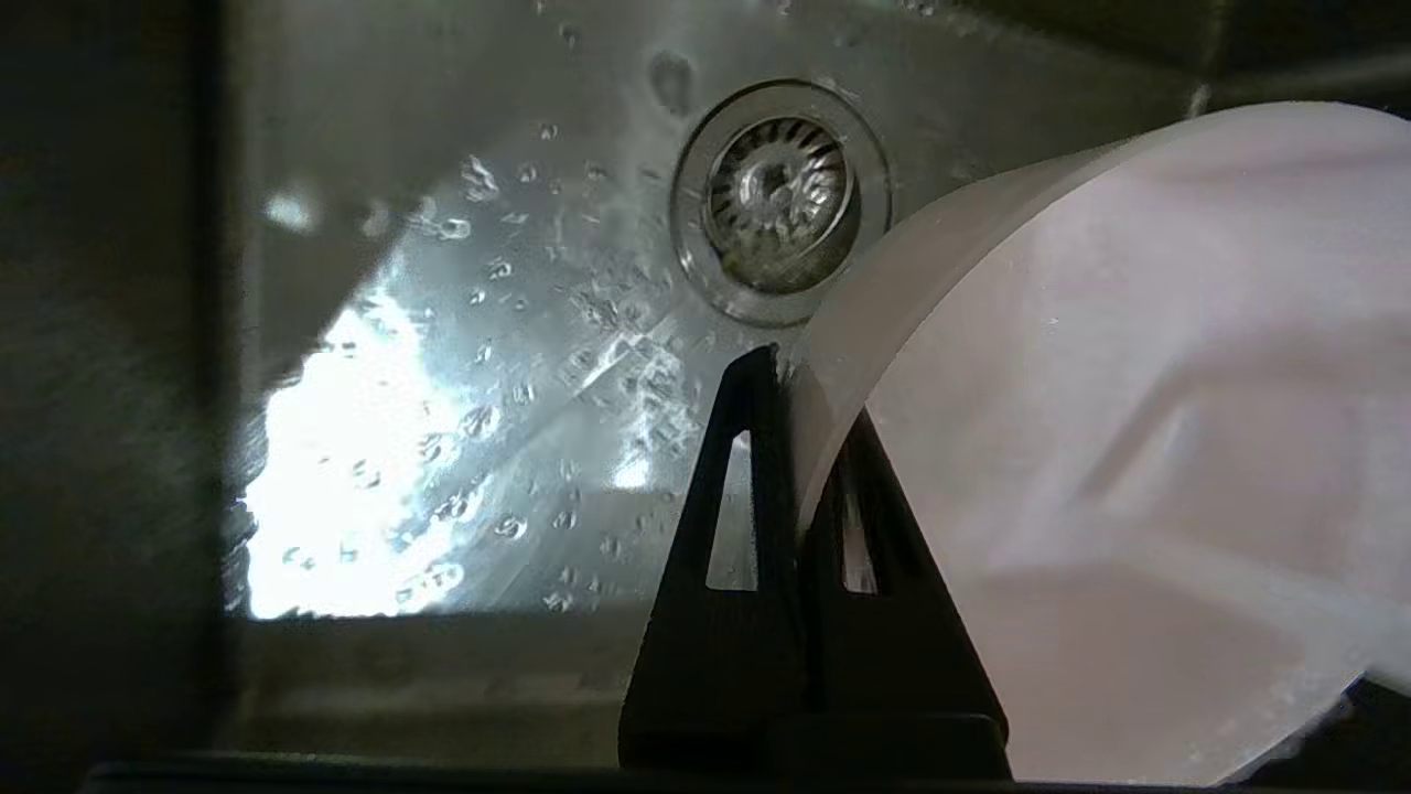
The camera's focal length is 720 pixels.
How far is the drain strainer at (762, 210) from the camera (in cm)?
36.0
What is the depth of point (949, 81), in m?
0.368
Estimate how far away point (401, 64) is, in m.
0.286
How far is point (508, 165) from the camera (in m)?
0.309
